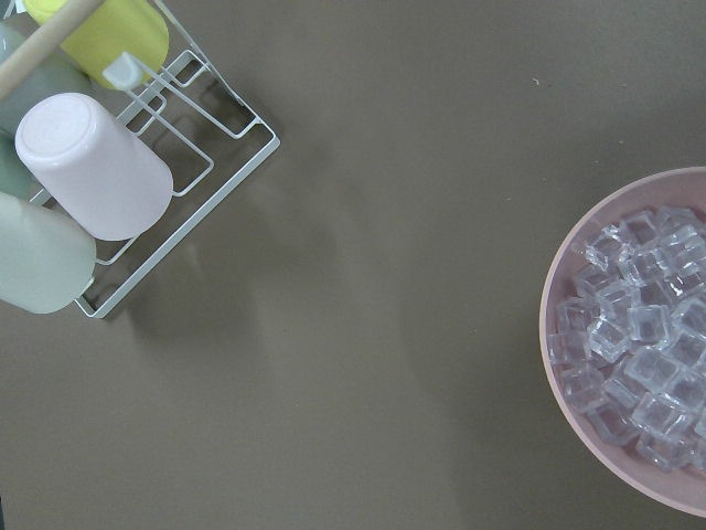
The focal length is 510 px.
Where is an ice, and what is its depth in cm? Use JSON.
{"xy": [581, 381], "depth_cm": 34.0}
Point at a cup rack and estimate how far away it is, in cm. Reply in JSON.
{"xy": [162, 102], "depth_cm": 48.6}
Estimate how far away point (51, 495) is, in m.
0.434
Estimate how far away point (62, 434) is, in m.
0.442
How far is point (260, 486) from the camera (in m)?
0.407
